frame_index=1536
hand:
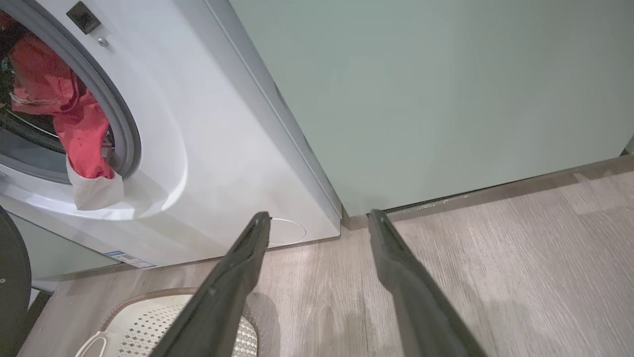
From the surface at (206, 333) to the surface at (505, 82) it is 321 millimeters.
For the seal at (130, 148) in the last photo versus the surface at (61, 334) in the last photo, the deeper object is the surface at (61, 334) in the last photo.
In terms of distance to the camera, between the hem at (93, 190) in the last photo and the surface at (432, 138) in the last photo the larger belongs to the hem at (93, 190) in the last photo.
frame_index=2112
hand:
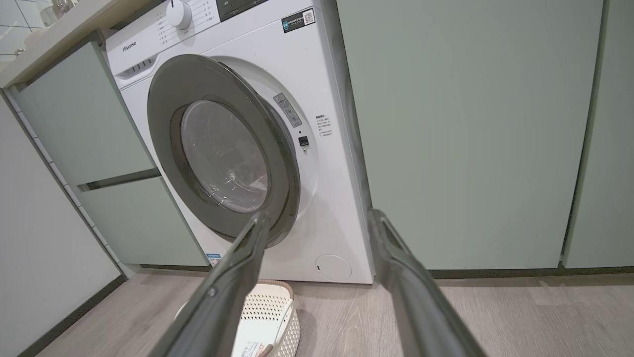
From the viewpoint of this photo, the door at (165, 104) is 616 millimeters away.
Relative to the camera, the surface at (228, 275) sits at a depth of 72 millimeters.
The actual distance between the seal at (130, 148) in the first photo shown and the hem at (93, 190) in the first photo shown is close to 97 millimeters.
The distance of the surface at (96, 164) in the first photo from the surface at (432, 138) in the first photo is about 448 millimeters.
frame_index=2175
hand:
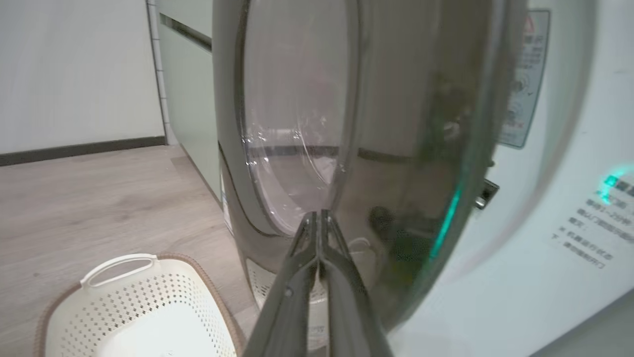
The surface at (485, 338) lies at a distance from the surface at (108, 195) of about 1010 millimeters.
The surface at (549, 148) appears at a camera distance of 140 millimeters.
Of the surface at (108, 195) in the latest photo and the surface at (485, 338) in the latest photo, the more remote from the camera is the surface at (108, 195) in the latest photo.
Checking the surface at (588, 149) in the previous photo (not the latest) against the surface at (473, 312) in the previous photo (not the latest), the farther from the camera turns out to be the surface at (473, 312) in the previous photo (not the latest).
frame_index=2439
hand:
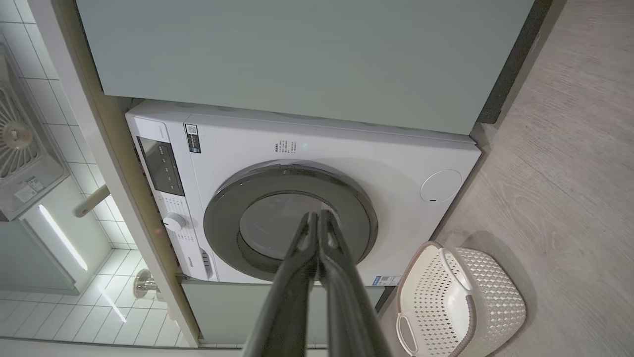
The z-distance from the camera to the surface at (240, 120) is 523 millimeters.
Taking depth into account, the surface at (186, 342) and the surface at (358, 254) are 1015 millimeters apart.
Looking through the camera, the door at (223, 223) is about 642 millimeters away.
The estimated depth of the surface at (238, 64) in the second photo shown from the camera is 542 millimeters.
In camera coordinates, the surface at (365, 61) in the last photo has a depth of 467 millimeters.
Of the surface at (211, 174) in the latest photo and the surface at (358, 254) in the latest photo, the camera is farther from the surface at (358, 254) in the latest photo.
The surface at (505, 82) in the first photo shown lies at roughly 245 millimeters from the camera.
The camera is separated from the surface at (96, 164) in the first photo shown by 321 millimeters.
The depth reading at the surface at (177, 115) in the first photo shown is 270 millimeters.
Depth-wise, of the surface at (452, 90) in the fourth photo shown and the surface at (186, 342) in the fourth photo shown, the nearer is the surface at (452, 90) in the fourth photo shown.
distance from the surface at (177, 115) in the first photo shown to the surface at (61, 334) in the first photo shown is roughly 992 millimeters
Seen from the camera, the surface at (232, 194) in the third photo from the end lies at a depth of 745 millimeters.
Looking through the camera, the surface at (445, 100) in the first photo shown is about 261 millimeters away.
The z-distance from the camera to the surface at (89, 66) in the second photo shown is 646 millimeters.
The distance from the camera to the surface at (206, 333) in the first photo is 56 millimeters.
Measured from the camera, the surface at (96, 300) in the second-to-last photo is 400 millimeters away.
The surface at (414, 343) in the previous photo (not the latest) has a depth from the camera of 241 millimeters.
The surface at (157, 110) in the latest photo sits 525 millimeters from the camera.
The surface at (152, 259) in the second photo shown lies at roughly 1024 millimeters from the camera.
